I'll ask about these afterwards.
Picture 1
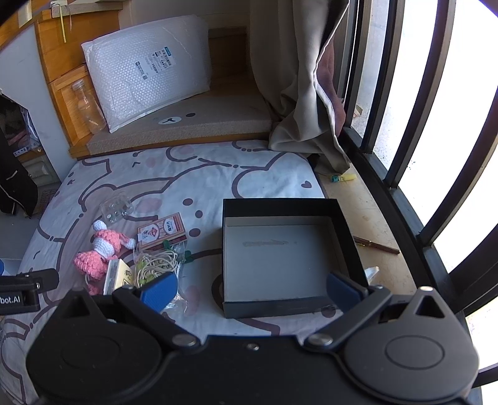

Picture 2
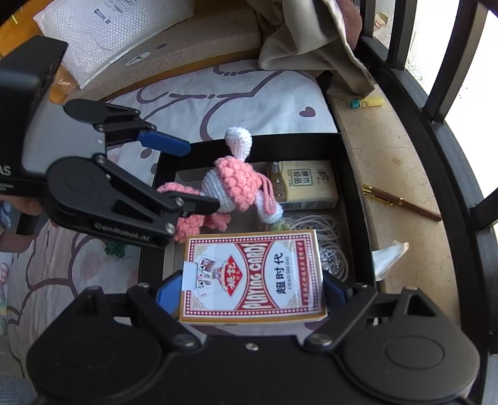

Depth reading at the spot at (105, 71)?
The spot at (105, 71) appears at a camera distance of 0.422 metres.

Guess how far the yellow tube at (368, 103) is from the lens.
The distance between the lens and the yellow tube at (368, 103) is 0.368 metres.

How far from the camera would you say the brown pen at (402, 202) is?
The brown pen at (402, 202) is at a depth of 0.288 metres.

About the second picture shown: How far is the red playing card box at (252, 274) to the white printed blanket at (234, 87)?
In the real scene, the red playing card box at (252, 274) and the white printed blanket at (234, 87) are separated by 0.362 metres, point to point.

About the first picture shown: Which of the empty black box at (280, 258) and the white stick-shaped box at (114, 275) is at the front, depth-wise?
When the empty black box at (280, 258) and the white stick-shaped box at (114, 275) are compared by distance to the camera, the closer is the white stick-shaped box.

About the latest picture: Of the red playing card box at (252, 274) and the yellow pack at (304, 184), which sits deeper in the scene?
Looking at the red playing card box at (252, 274) and the yellow pack at (304, 184), the one further back is the yellow pack.

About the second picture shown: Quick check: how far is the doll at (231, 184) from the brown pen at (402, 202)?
From the doll at (231, 184) to the brown pen at (402, 202) it is 0.250 metres.

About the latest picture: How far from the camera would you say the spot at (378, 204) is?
Along the camera's viewing axis, the spot at (378, 204) is 0.303 metres out.

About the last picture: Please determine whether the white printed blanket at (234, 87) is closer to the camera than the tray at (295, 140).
no

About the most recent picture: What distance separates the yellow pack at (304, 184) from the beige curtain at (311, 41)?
Between the yellow pack at (304, 184) and the beige curtain at (311, 41), the distance is 0.263 metres.

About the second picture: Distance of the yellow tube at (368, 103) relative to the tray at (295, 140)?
The distance separating the tray at (295, 140) and the yellow tube at (368, 103) is roughly 0.262 metres.

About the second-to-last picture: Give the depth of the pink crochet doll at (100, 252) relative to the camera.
The pink crochet doll at (100, 252) sits 0.328 metres from the camera.

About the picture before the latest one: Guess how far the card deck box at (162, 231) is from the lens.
The distance between the lens and the card deck box at (162, 231) is 0.384 metres.

